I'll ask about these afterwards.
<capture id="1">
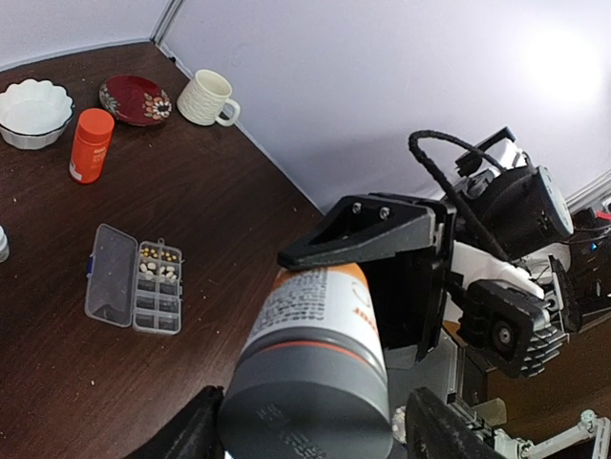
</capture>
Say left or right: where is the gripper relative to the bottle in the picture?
Right
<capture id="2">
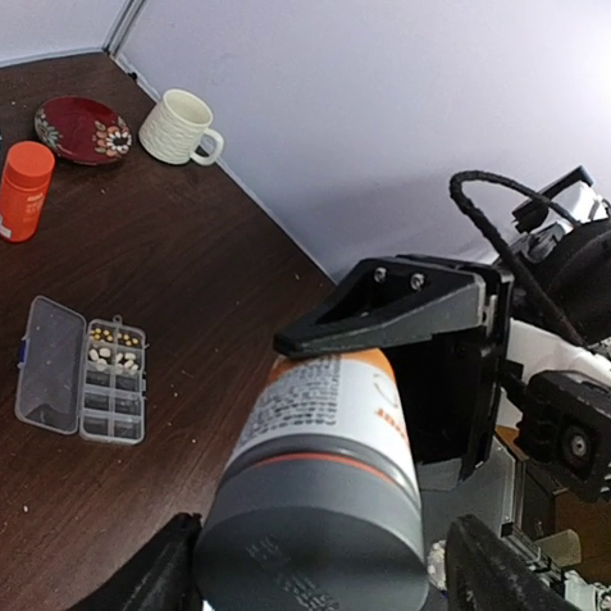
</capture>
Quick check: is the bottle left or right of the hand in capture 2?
Left
